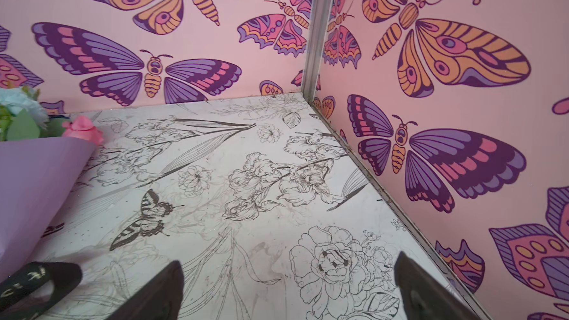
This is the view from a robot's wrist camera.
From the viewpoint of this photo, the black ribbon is 201 mm away.
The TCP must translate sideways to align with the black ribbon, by 209 mm to the left.
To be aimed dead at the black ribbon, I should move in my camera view down.
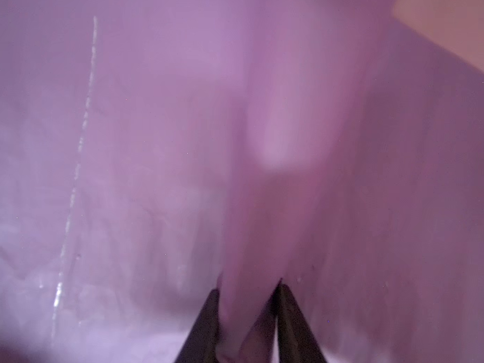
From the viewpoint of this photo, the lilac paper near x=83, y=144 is 84 mm away.
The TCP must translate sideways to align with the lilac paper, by 57 mm to the left.
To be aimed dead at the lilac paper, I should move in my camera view up.
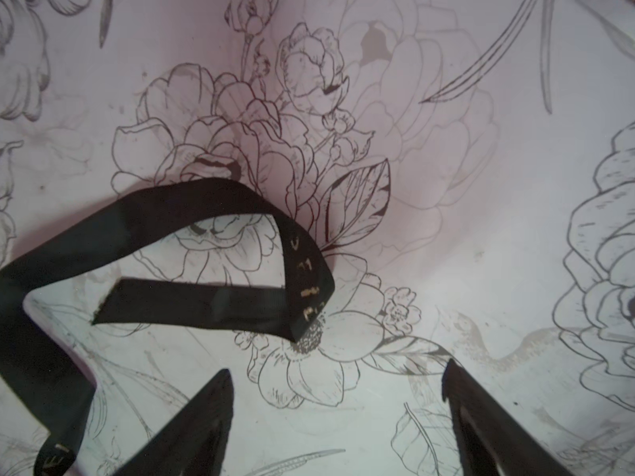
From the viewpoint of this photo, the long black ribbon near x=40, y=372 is 157 mm away.
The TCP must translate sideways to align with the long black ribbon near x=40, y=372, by 173 mm to the left.
